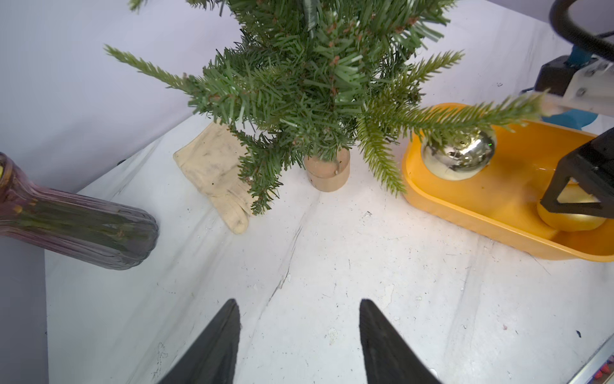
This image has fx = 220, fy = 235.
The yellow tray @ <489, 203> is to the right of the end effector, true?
yes
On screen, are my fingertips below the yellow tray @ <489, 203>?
Yes.
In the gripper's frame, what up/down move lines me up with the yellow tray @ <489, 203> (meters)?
Go 0.077 meters down.
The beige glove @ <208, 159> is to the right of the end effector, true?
no
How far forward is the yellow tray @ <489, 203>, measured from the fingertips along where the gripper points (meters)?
Close to 0.218 meters.
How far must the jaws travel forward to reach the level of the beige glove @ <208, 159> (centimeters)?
Around 37.2 centimeters to go.
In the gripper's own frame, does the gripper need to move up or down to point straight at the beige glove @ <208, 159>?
The gripper should go down.
